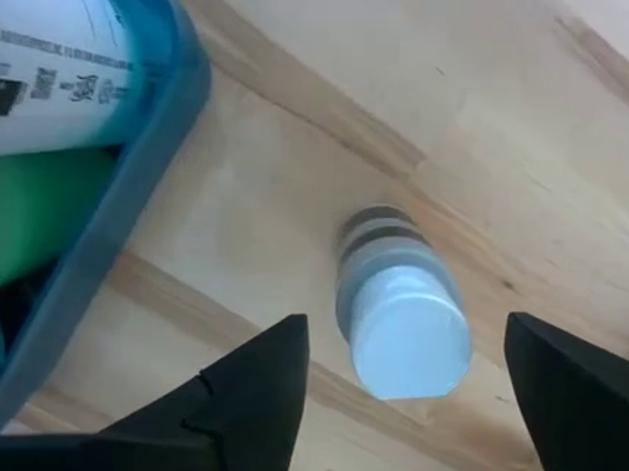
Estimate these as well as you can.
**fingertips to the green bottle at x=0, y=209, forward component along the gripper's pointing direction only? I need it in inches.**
approximately 0.6 in

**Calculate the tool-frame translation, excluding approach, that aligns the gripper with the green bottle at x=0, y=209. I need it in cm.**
left by 10.2 cm, up by 2.6 cm

